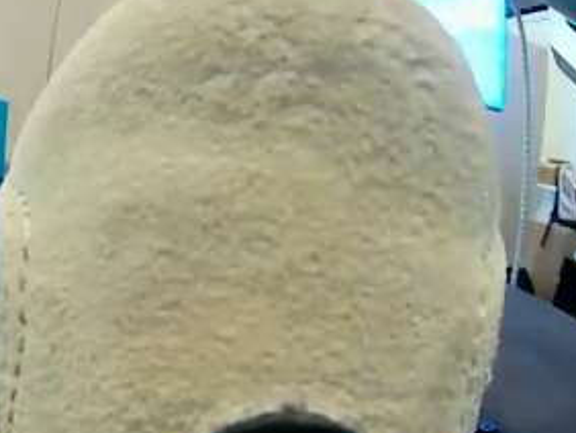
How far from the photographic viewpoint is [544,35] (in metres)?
3.052

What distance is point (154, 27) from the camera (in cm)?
4.7

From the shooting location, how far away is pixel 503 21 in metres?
1.688

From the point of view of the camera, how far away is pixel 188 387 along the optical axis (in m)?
0.043

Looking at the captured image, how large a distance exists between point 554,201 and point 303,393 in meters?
3.229

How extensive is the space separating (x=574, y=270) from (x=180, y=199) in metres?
2.639

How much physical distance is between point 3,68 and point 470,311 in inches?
106.88

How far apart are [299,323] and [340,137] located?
0.022m

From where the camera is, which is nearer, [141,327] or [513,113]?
[141,327]

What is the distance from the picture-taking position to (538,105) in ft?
8.880

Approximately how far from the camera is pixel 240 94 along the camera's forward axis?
4.8 centimetres

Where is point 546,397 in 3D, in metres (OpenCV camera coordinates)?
(0.151, 0.095, 0.197)

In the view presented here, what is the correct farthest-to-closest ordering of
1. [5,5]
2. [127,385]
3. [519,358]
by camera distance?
[5,5] → [519,358] → [127,385]

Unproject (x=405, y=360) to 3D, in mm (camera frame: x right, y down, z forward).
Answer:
(15, 17, 50)

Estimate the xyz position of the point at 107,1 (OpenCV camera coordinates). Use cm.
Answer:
(-93.2, -121.1, 201.3)

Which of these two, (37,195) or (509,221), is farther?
(509,221)

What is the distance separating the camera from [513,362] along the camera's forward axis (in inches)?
9.45

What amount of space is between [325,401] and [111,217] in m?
0.032

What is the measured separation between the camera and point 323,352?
1.85 inches

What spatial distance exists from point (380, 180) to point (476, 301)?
0.87 inches

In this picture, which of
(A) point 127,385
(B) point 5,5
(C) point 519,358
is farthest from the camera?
(B) point 5,5

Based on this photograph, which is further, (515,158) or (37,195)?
(515,158)

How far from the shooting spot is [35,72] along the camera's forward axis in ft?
6.721
